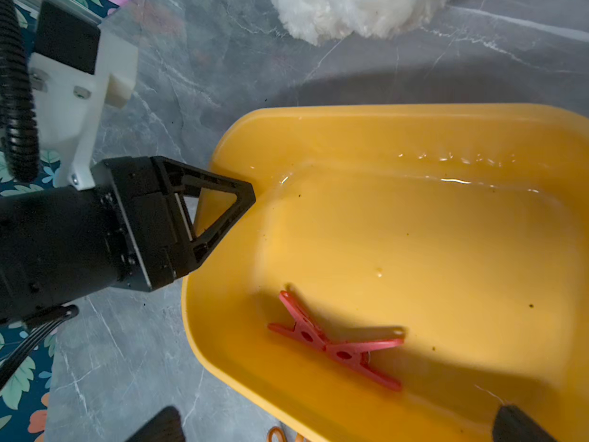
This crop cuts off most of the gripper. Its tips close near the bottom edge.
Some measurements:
[INFO] gripper-frame in-plane fingertip move to the yellow box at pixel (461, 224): 7.9 centimetres to the right, 1.1 centimetres up
[INFO] sensor-to-yellow box distance: 19.3 centimetres
